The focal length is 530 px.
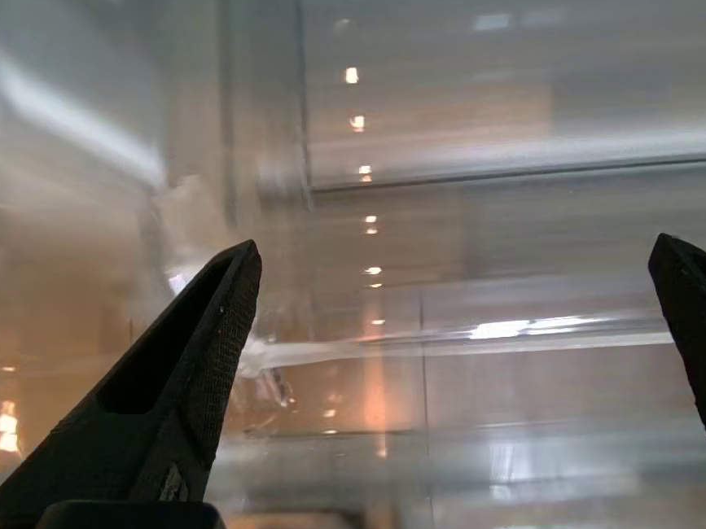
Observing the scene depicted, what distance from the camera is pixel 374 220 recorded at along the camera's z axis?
0.935ft

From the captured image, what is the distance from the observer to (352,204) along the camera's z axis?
0.28m

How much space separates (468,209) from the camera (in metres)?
0.29

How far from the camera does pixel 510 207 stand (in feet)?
0.94

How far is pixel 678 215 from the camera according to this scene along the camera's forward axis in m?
0.27

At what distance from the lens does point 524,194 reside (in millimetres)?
286

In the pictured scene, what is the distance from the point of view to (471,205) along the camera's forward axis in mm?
290

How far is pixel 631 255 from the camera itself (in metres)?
0.27

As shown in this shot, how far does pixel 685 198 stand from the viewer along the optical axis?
0.27 meters
